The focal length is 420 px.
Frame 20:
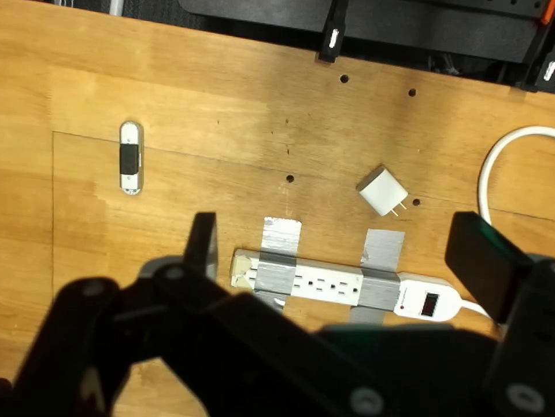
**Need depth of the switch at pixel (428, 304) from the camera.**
Roughly 54.0 cm from the viewpoint.

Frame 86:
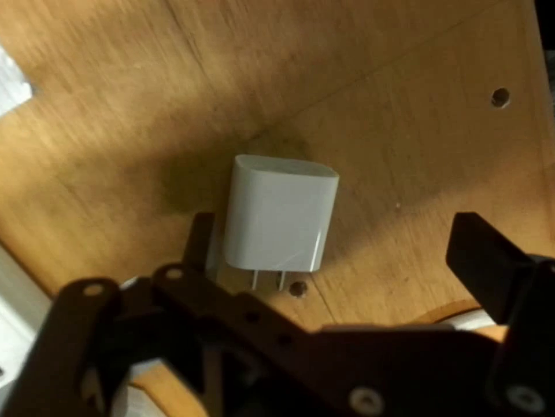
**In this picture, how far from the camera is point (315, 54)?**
Around 18.1 cm.

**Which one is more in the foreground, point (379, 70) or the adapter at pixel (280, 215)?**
That would be the adapter at pixel (280, 215).

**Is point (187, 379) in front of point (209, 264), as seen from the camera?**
yes

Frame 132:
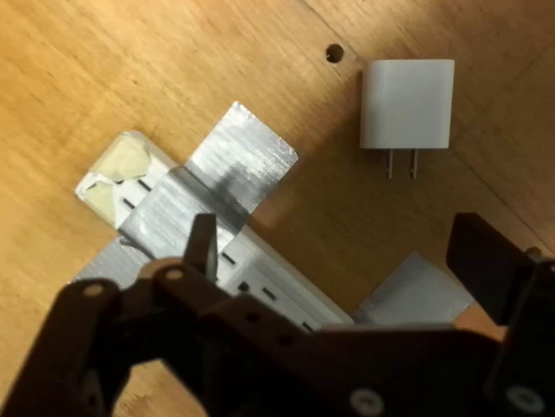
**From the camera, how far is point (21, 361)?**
It's 26.3 cm away.

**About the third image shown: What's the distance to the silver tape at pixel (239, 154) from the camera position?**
It's about 24.3 cm away.

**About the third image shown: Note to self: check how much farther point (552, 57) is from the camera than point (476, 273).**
8.9 cm farther.

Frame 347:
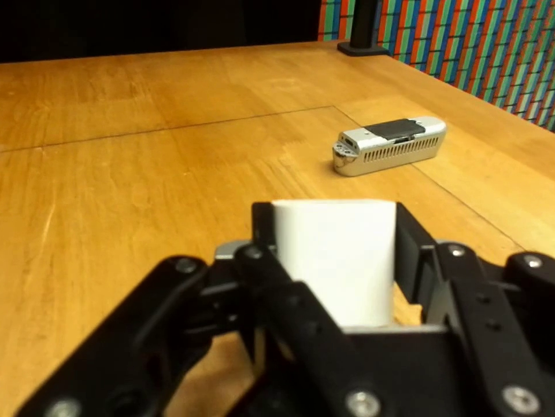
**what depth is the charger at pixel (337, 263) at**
I'd say 13.8 cm.

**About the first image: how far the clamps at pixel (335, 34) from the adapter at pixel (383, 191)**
Somewhere around 18.7 cm.

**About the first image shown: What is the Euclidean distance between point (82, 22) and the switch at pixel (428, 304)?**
Looks like 54.3 cm.

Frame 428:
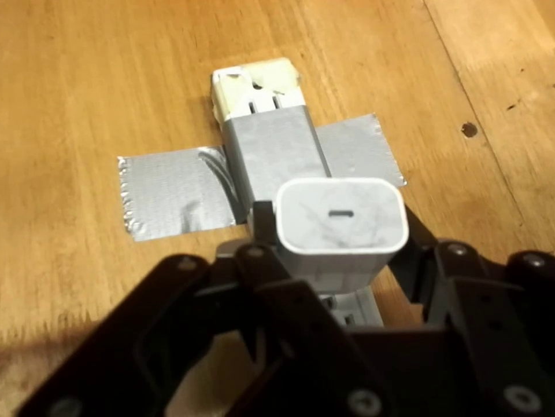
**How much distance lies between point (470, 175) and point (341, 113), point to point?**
The distance is about 8.3 cm.

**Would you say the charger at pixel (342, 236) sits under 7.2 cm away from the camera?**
no

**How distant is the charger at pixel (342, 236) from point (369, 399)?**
I get 7.7 cm.

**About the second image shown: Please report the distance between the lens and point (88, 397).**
I'd say 7.7 cm.

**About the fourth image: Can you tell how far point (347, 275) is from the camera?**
Roughly 13.8 cm.

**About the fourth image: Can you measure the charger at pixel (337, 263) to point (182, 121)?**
26.4 cm

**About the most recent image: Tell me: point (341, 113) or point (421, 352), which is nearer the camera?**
Pretty sure it's point (421, 352).

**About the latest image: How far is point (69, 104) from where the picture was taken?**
Approximately 23.8 cm.

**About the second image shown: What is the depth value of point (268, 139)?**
Approximately 18.9 cm.

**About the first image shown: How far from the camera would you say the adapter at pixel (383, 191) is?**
50.9 cm, roughly.

